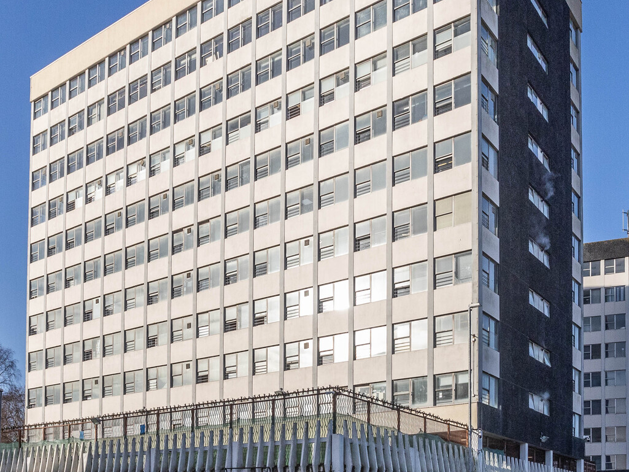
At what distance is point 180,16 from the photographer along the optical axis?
215 ft

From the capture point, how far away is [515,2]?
2085 inches

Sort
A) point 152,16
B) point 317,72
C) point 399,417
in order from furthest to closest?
point 152,16, point 317,72, point 399,417

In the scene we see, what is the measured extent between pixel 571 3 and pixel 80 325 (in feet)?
136

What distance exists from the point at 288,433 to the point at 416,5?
2686cm

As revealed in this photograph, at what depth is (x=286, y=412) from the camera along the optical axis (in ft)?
102

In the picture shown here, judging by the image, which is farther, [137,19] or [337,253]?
[137,19]

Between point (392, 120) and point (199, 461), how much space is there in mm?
23356

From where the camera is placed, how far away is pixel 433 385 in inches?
1805

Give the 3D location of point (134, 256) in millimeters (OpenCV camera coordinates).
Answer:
(-12110, 1367, 67504)

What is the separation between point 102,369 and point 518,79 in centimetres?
3521

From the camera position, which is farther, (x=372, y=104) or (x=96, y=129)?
(x=96, y=129)

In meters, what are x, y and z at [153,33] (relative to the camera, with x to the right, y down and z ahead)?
(-11.02, -13.90, 67.96)

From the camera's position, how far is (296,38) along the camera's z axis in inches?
2186

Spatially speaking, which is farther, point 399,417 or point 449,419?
point 449,419

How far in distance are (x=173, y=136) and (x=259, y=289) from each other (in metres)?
13.8

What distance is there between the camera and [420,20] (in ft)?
160

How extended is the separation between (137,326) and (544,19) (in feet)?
107

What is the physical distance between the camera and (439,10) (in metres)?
47.8

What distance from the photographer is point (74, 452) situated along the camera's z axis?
122ft

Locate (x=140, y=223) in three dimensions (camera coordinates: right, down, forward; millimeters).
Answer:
(-11593, -894, 66988)

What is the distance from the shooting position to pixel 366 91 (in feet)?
167

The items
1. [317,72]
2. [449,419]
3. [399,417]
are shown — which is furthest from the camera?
[317,72]
